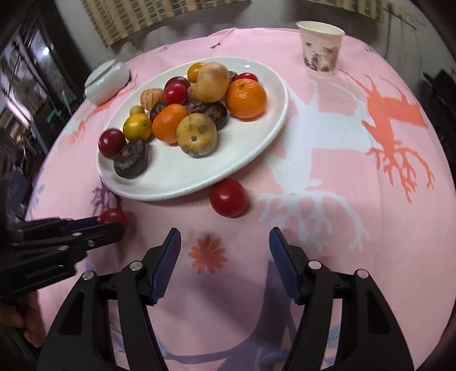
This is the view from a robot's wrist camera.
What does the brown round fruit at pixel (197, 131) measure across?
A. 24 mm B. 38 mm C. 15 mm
B.
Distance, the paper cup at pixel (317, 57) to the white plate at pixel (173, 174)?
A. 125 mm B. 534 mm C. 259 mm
C.
